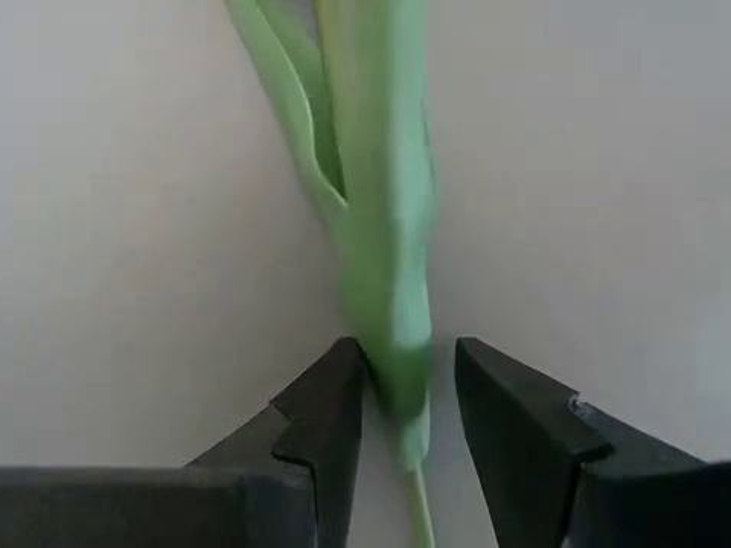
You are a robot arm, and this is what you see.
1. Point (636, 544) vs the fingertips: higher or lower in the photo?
Lower.
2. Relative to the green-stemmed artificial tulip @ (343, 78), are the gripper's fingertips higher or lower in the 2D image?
Lower.
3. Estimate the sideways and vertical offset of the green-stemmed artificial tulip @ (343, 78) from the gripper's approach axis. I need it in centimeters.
Left: 1.3 centimeters, up: 5.9 centimeters.
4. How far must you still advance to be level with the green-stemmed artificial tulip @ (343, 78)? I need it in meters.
~0.006 meters.
